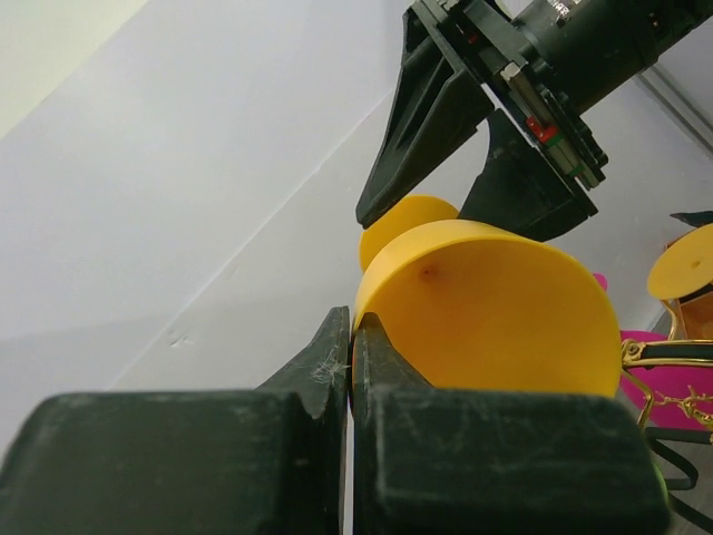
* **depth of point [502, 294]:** 16 cm
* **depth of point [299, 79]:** 67 cm
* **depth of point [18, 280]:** 60 cm
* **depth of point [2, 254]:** 60 cm
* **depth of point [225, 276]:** 64 cm
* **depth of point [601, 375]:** 13 cm
